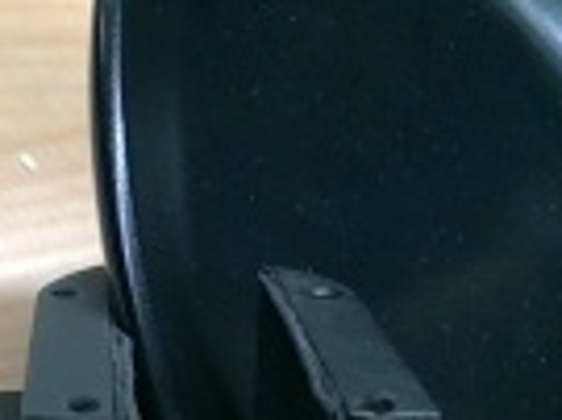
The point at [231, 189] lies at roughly 16.3 centimeters from the camera.
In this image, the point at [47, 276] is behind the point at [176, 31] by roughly 5.7 centimeters.
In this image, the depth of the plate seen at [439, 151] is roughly 21.2 centimeters.
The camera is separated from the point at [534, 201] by 22.3 centimeters.
